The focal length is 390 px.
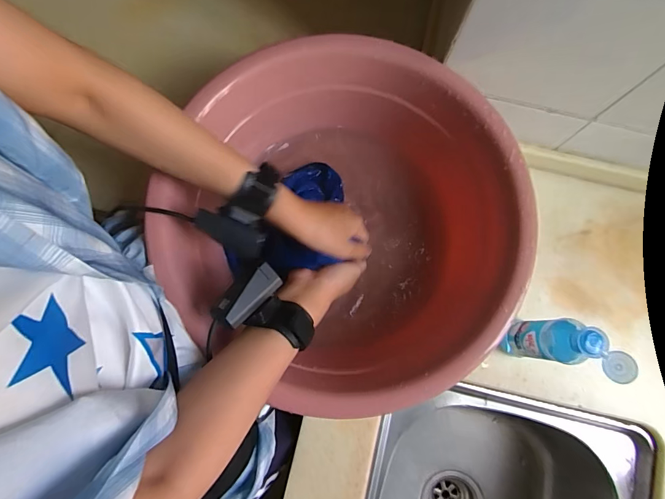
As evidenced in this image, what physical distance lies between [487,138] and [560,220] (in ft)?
0.805

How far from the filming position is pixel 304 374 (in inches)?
16.43

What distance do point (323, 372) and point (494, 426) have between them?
1.586 ft

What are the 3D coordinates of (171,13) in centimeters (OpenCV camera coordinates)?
(-27.2, -39.7, 65.3)

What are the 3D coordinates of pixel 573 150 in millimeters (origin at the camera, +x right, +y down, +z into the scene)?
(345, -141, 556)

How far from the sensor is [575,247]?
1.930 feet

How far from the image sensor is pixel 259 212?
15.44 inches

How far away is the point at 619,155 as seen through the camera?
53.9 centimetres

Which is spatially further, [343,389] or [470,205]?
[470,205]

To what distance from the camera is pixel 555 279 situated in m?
0.577

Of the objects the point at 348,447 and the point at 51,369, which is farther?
the point at 348,447

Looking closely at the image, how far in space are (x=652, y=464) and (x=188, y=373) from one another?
649 mm

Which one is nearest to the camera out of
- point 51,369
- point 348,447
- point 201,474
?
point 51,369

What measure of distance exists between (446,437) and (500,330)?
1.500 ft

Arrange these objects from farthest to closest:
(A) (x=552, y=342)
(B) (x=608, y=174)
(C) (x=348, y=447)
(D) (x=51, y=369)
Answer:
1. (B) (x=608, y=174)
2. (C) (x=348, y=447)
3. (A) (x=552, y=342)
4. (D) (x=51, y=369)

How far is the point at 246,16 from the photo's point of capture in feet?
2.177

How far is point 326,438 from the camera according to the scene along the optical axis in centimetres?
52.4

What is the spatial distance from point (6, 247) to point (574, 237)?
661mm

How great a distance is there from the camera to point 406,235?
54.2 centimetres

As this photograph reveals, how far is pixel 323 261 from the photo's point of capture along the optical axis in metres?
0.436

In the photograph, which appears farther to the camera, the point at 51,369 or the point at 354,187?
the point at 354,187

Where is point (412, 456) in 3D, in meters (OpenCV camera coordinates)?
(0.150, 0.389, 0.730)

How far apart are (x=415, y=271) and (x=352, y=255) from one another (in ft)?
0.397
